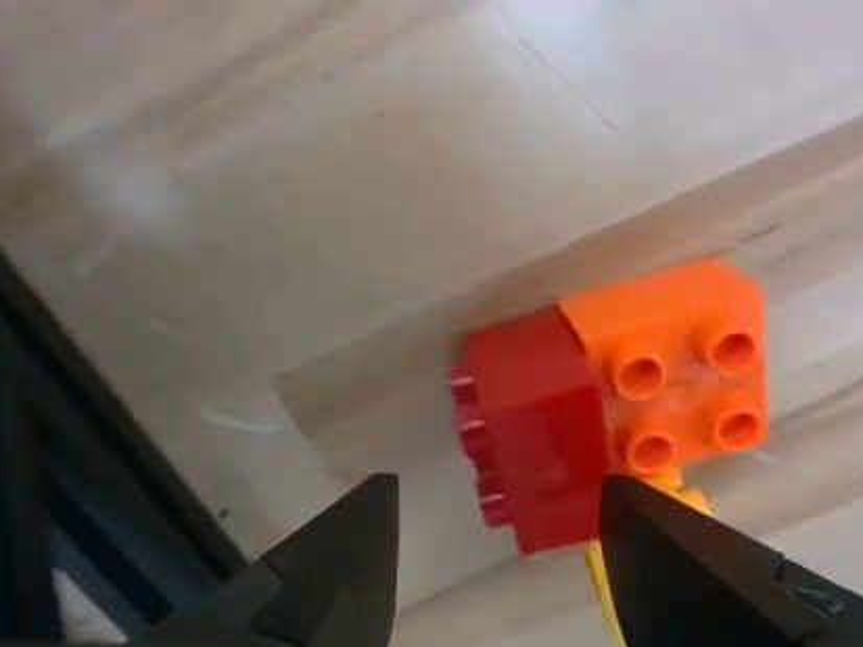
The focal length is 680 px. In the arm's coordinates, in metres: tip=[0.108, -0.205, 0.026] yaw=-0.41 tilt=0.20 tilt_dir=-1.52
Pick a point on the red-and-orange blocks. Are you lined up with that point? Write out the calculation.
Red-and-orange blocks: at (613, 424)
Going straight down, the gripper lands at: (493, 461)
Error right in the picture ≈ 0.023 m
Error up in the picture ≈ 0.003 m
Picture right, in the arm's axes = (cos(yaw), sin(yaw)) = (cos(-0.41), sin(-0.41)) = (0.917, -0.399)
Picture up, in the arm's axes = (-sin(yaw), cos(yaw)) = (0.399, 0.917)
Move = error right * picture right + error up * picture up = 0.023 * (0.917, -0.399) + 0.003 * (0.399, 0.917) = (0.022, -0.006) m
Target = tip + move = (0.108, -0.205) + (0.022, -0.006) = (0.130, -0.211) m
Length of the move = sqrt(0.022^2 + (-0.006)^2) = 0.023 m
Lined up (within 0.02 m)? 0.023 >= 0.02, so no
